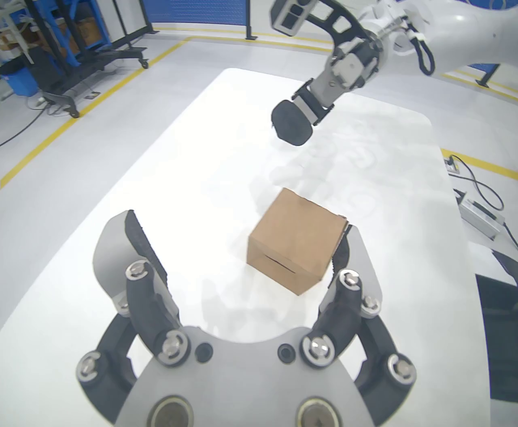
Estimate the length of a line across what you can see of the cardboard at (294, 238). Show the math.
Physical size ≈ 10.4 cm
Opposite edges: (274, 279), (313, 202)
Size in pixels = √((313 − 274)² + (279 − 202)²) = 86 px
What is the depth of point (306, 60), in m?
2.12
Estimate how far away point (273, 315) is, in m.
0.23
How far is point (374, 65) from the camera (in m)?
0.20
